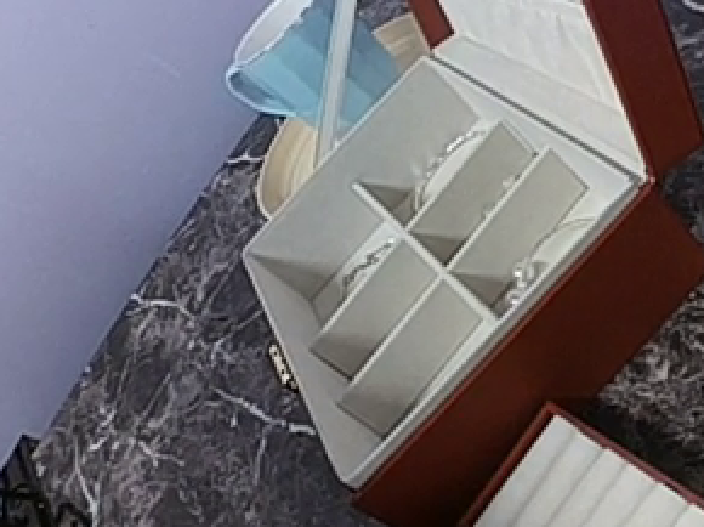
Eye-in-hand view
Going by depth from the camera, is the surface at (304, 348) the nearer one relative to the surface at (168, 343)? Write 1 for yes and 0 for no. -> 1
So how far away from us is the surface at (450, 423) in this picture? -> 31.7 centimeters.
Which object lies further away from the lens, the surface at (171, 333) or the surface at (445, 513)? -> The surface at (171, 333).
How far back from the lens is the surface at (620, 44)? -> 26.6 centimeters.
